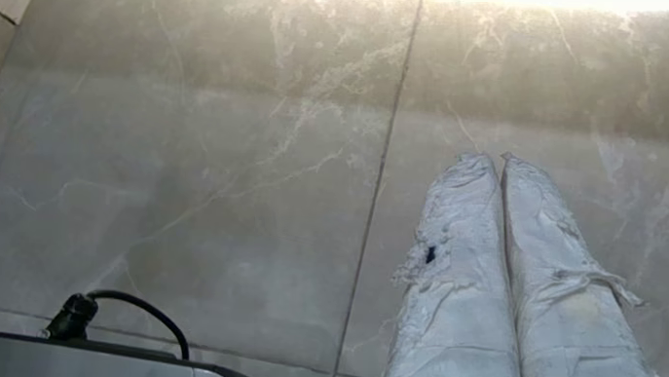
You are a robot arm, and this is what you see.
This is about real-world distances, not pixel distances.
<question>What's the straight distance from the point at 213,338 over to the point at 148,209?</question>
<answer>189 mm</answer>
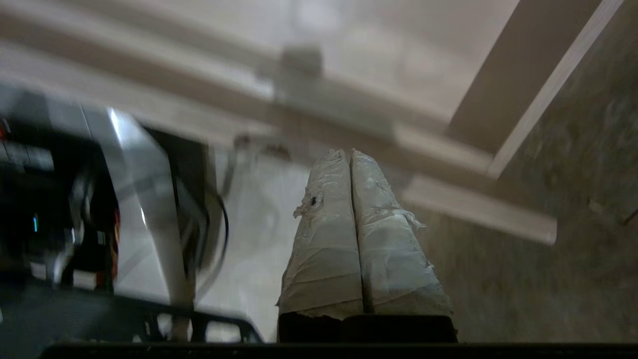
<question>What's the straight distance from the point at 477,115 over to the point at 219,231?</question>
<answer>643 mm</answer>
